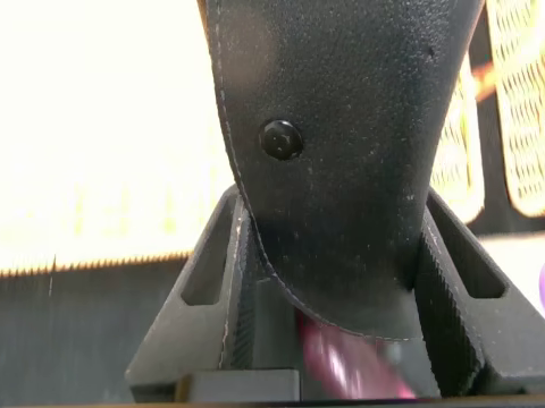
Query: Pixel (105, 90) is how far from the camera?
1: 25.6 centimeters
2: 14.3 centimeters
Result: 1
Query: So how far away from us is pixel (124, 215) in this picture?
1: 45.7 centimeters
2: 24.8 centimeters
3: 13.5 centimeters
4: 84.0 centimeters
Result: 2
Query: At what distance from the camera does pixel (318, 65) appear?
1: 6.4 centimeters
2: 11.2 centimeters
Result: 1
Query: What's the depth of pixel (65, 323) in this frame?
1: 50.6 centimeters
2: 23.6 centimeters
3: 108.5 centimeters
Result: 2
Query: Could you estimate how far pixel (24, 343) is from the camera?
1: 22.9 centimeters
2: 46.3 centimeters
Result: 1
